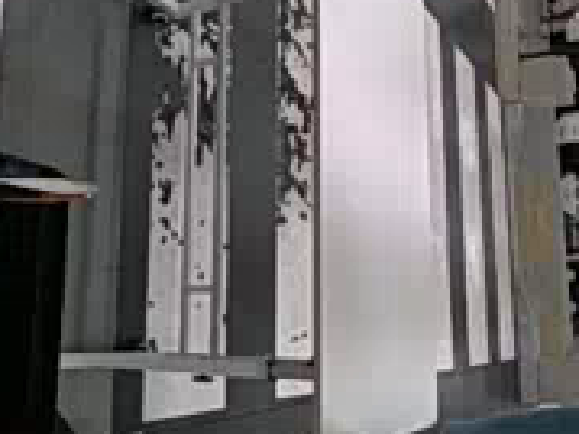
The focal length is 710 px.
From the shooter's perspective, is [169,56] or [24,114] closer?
[24,114]

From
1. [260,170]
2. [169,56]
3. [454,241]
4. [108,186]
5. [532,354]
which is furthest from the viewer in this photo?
[532,354]

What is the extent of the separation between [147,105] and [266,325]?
0.910 m

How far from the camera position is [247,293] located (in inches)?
92.40

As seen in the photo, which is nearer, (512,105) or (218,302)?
(218,302)

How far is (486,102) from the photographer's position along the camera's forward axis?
5743mm

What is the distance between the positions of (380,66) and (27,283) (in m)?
1.117

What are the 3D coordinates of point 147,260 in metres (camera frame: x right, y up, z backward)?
(-0.391, -0.118, -1.897)

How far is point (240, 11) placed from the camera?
2.410 meters

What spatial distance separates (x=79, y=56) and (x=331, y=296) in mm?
955

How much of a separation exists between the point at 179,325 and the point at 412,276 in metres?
0.764

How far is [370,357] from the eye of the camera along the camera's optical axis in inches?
50.85

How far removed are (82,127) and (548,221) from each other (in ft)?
19.630

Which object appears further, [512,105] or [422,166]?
[512,105]

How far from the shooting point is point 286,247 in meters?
2.613

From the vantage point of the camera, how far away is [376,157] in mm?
1380

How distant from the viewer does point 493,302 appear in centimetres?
536.7

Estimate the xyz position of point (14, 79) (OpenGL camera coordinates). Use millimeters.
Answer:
(-616, 308, -1505)

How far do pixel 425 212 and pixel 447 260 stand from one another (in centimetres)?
288.3

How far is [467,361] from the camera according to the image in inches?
183.06

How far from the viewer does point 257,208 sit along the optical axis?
2.425m

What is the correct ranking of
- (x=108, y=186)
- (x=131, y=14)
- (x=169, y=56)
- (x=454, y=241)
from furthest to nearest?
(x=454, y=241), (x=169, y=56), (x=131, y=14), (x=108, y=186)

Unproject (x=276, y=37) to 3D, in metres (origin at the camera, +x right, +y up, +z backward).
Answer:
(-0.053, 0.681, -2.639)
